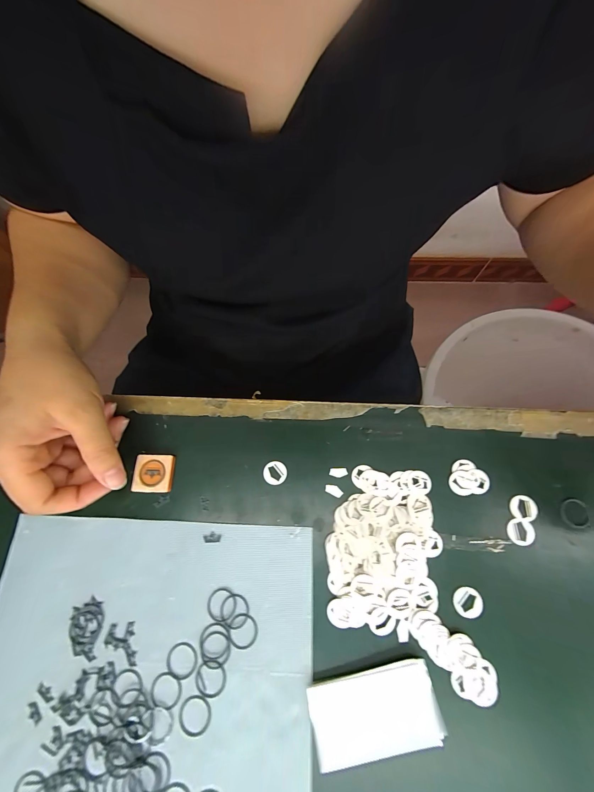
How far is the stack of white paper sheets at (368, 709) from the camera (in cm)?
17.8
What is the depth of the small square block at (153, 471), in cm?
23.0
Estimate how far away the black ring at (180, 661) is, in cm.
19.2
